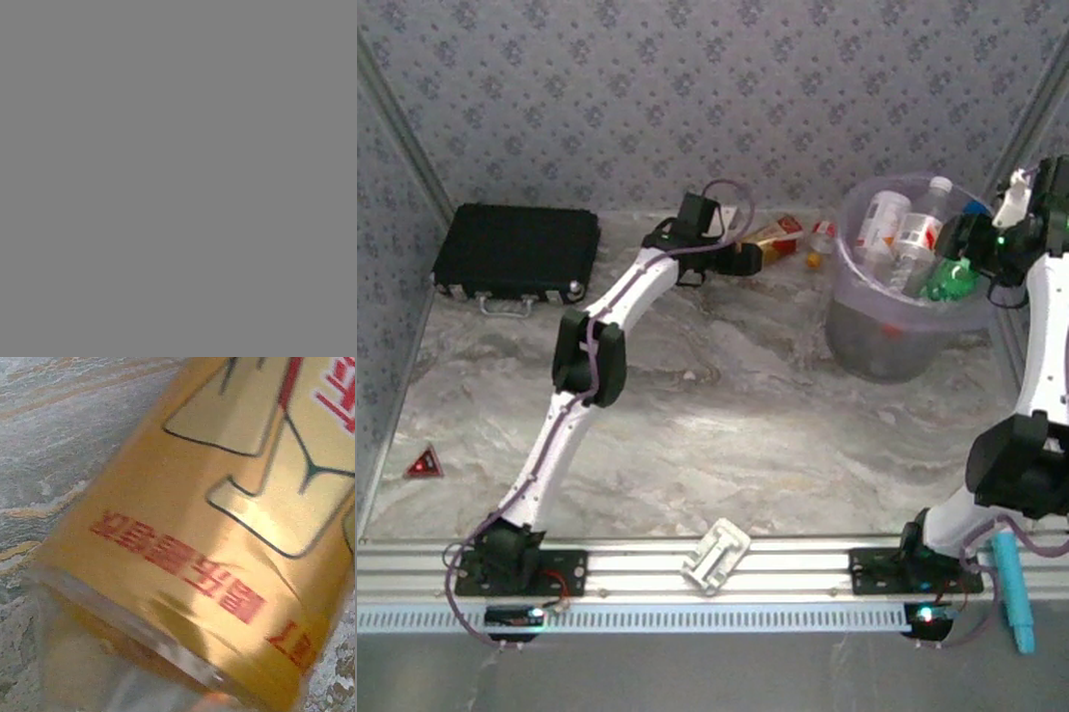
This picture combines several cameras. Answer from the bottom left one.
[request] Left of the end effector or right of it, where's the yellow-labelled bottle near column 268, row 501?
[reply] right
